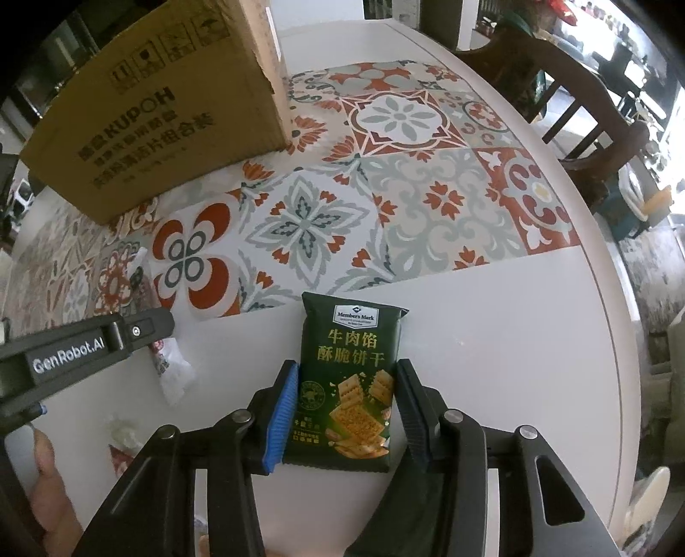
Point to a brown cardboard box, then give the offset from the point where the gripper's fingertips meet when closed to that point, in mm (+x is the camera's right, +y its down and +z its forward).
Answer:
[162,115], offset (-123, -155, -17)

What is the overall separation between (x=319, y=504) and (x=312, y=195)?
0.184 m

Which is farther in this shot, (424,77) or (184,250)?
(424,77)

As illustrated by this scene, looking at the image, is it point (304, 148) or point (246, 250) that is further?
point (304, 148)

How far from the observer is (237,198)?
0.169m

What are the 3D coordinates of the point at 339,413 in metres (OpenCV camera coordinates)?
(-0.003, 0.052, 0.108)

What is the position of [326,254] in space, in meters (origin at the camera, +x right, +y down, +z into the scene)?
(-0.011, -0.023, 0.149)

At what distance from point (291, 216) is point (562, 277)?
0.601ft

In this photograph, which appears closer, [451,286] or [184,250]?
[451,286]

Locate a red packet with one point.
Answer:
(122, 460)

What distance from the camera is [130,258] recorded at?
0.549 ft

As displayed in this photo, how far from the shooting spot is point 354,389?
110mm

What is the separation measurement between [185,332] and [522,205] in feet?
0.791

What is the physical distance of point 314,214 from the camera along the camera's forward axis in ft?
0.518

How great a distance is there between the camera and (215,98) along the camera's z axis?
0.117 m

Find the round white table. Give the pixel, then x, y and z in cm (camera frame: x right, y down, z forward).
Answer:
(535,321), at (11.0, 1.5, 12.5)

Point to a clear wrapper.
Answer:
(124, 428)

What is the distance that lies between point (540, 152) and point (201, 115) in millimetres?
273

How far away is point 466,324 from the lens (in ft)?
0.424

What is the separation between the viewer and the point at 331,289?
0.466 ft

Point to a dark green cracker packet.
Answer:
[351, 330]

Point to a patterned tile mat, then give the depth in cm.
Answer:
(428, 205), 15.3 cm

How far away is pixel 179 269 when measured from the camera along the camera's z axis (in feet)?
0.514
